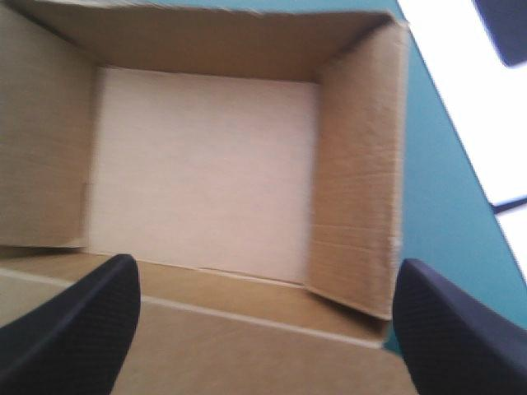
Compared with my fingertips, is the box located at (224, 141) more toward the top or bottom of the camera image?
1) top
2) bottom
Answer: 1
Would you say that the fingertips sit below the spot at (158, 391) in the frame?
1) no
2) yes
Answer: 1
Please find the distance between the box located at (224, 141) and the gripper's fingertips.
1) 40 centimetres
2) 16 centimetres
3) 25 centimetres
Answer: 3
